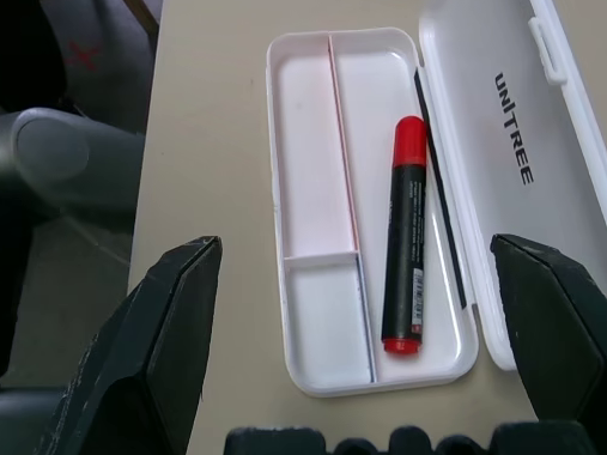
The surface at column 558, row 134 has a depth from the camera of 16 centimeters.
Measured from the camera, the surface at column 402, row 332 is 21 centimeters away.
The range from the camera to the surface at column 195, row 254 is 11 centimeters.
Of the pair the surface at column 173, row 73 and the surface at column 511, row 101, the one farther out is the surface at column 173, row 73.
